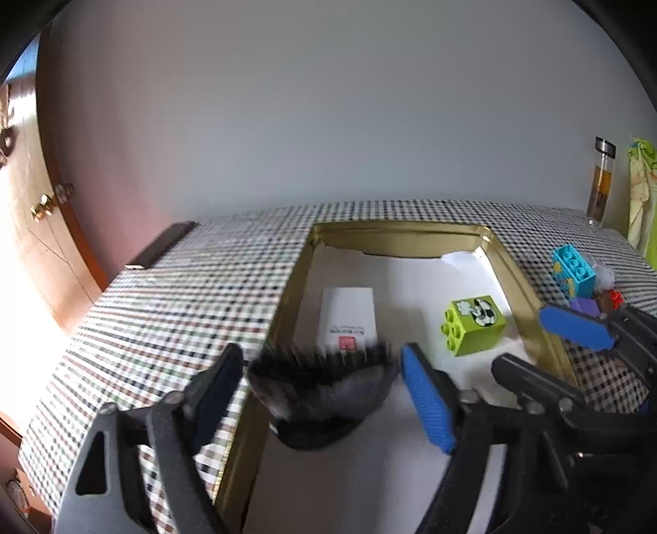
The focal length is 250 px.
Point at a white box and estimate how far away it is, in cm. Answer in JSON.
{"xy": [349, 316], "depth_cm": 17.6}
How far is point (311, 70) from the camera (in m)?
0.31
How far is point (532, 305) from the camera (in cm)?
14.0
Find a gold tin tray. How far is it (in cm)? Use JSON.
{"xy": [509, 267], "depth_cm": 17.7}
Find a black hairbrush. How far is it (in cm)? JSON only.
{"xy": [325, 382], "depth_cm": 8.8}
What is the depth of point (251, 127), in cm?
37.8
